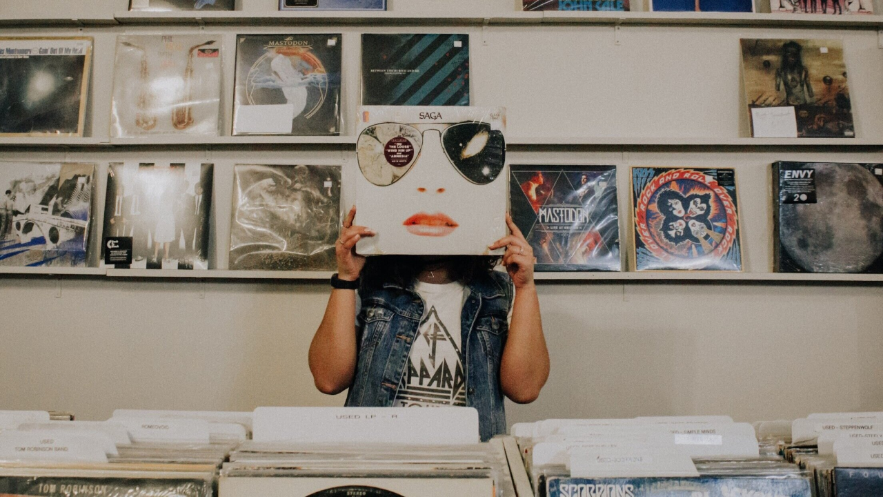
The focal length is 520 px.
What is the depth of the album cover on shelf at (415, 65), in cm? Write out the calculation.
Edge pixels: (362, 69), (469, 69)
Physical span ~ 38.4 cm
Span in pixels = 469 - 362 = 107 px
Depth = focal length * physical span / span in pixels = 520 * 38.4 / 107 = 186.6 cm
